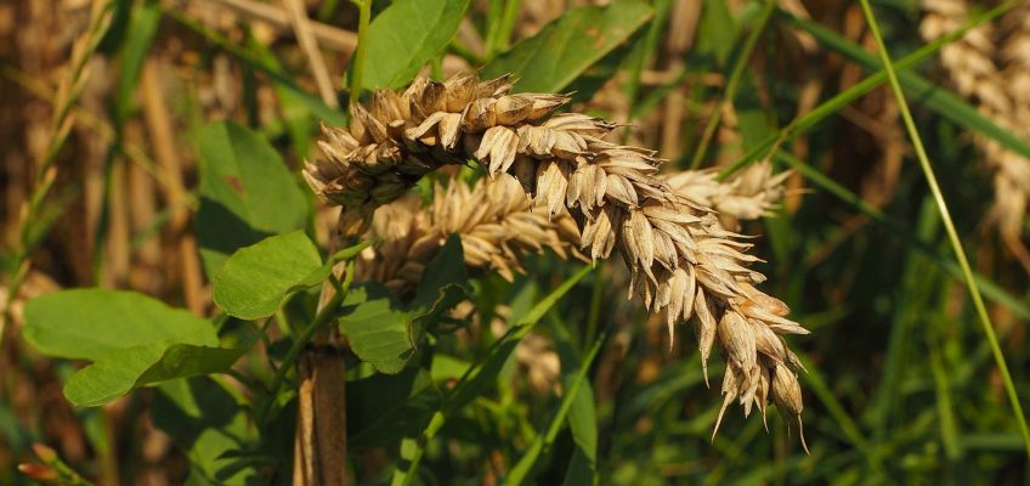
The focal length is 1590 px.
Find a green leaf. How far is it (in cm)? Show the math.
Pixel: (123, 340)
Edge pixels: (26, 328), (239, 355)
Size in the image = √((239 - 26)² + (355 - 328)²) = 215 px
True size ≈ 3.8 cm
Distance from the camera = focal length × true size / size in the image = 1590 × 3.8 / 215 = 28.1 cm
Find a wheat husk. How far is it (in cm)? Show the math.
Pixel: (560, 188)
Edge pixels: (352, 105), (804, 331)
Size in the image = √((804 - 352)² + (331 - 105)²) = 505 px
True size ≈ 7.0 cm
Distance from the camera = focal length × true size / size in the image = 1590 × 7.0 / 505 = 22.0 cm
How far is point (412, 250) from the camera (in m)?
0.268
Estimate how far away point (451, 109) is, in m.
0.230
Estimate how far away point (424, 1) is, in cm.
26.1
